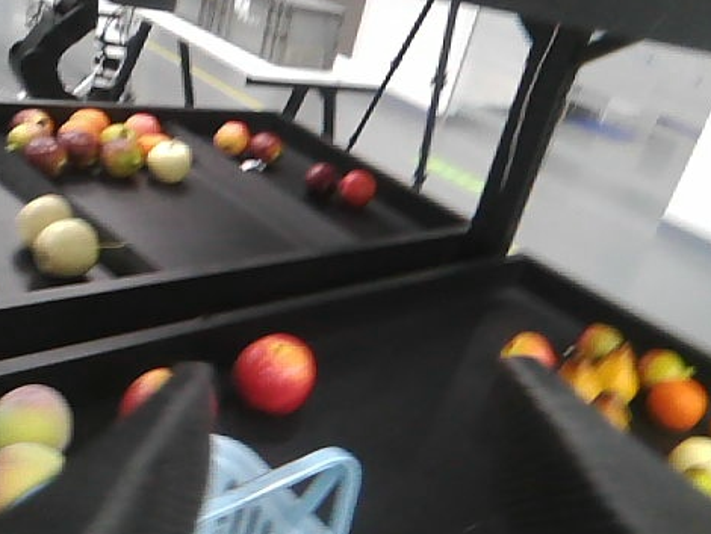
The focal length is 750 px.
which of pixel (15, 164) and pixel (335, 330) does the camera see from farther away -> Pixel (15, 164).
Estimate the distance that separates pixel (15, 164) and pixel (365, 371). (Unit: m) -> 0.73 m.
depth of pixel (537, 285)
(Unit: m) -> 1.45 m.
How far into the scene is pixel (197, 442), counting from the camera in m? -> 0.11 m.
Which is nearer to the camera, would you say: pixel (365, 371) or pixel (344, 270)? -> Pixel (365, 371).
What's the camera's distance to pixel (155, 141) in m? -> 1.55 m.
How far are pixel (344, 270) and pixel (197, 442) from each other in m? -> 1.16 m.
